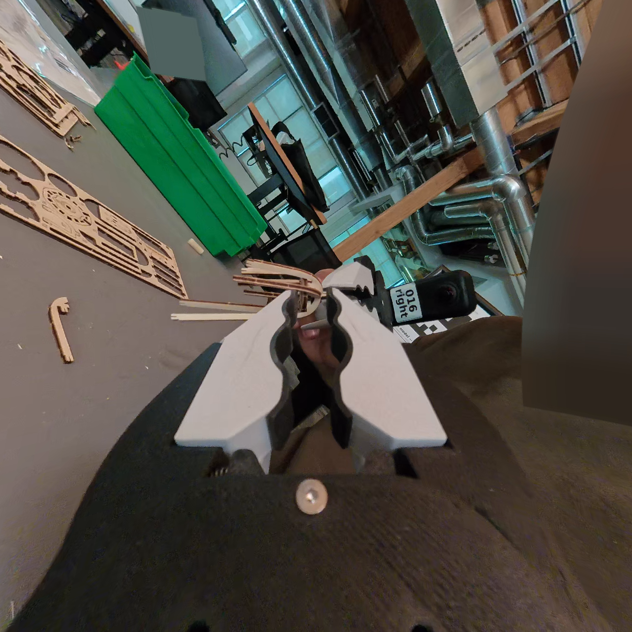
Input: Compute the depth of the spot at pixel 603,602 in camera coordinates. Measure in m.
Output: ~0.112m
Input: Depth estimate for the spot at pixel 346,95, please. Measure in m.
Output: ~4.339m
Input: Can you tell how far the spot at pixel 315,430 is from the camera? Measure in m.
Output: ~0.274m
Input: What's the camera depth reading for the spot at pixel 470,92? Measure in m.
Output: ~2.104m
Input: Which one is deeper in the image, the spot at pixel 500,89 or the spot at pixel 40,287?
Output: The spot at pixel 500,89
